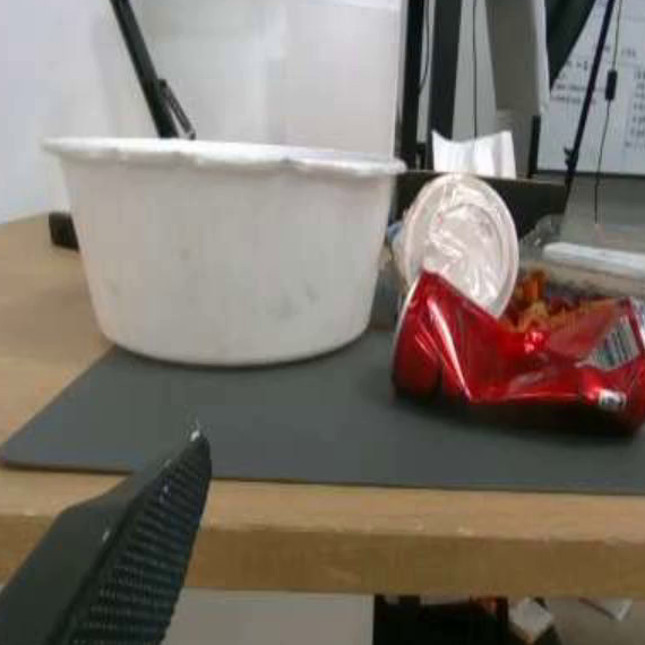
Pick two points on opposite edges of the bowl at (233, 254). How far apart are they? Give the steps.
Physical size ≈ 17.7 cm
Edge pixels: (80, 245), (377, 263)
Apparent size = √((377 - 80)² + (263 - 245)²) = 298 px
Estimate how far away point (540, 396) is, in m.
0.263
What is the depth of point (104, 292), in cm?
32.3
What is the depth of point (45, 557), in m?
0.081
